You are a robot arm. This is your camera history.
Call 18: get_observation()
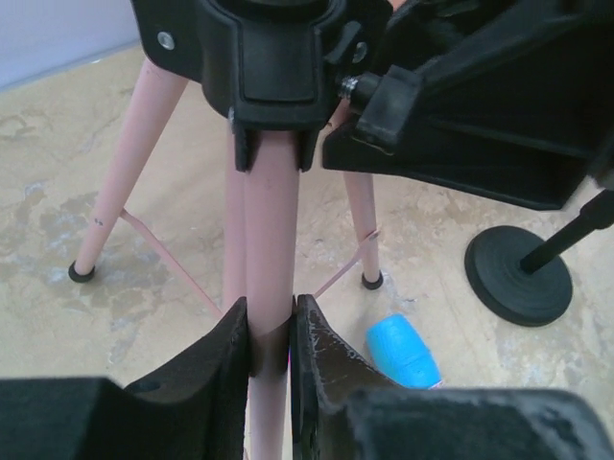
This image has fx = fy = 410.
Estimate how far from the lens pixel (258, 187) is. around 3.8 inches
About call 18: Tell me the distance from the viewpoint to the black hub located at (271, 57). around 3.3 inches
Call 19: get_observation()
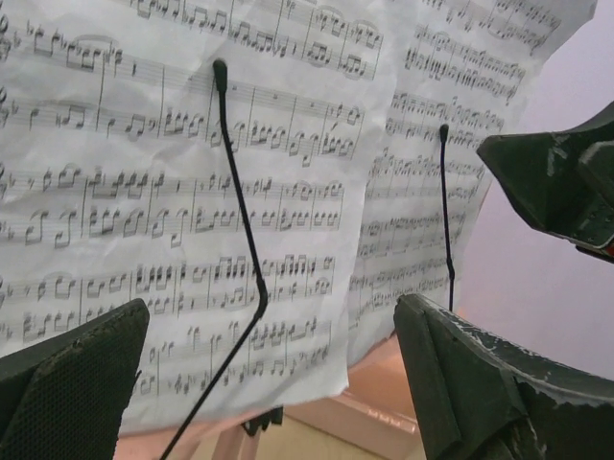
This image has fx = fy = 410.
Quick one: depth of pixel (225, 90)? around 7.0 inches
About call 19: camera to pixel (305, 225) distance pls around 9.1 inches
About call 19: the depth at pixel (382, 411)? around 27.2 inches
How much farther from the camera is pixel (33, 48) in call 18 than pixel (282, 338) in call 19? 9.2 inches
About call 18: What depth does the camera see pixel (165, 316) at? around 13.6 inches
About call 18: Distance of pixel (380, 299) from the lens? around 15.3 inches
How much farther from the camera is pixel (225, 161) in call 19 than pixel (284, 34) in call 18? 4.1 inches
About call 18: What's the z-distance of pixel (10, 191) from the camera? around 15.1 inches
